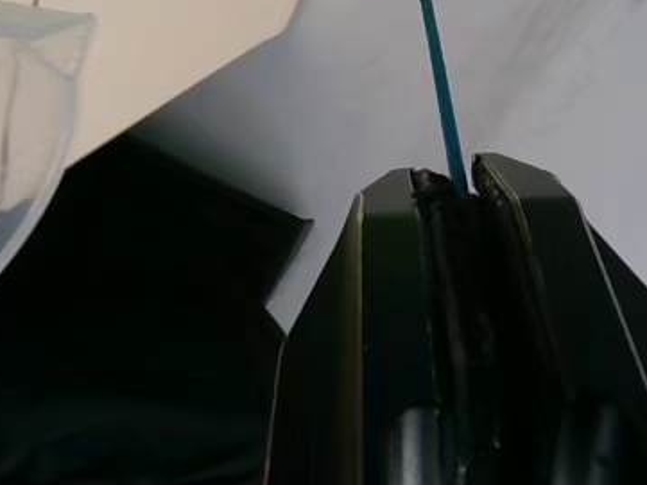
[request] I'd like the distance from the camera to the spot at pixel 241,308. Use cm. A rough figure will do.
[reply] about 85 centimetres
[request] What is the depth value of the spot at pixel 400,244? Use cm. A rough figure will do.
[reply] about 7 centimetres
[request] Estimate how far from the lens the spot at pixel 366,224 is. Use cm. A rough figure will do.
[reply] about 7 centimetres
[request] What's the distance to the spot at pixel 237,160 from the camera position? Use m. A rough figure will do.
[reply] about 0.89 metres
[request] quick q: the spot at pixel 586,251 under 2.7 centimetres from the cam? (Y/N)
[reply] N
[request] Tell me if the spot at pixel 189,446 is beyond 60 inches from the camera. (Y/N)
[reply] N
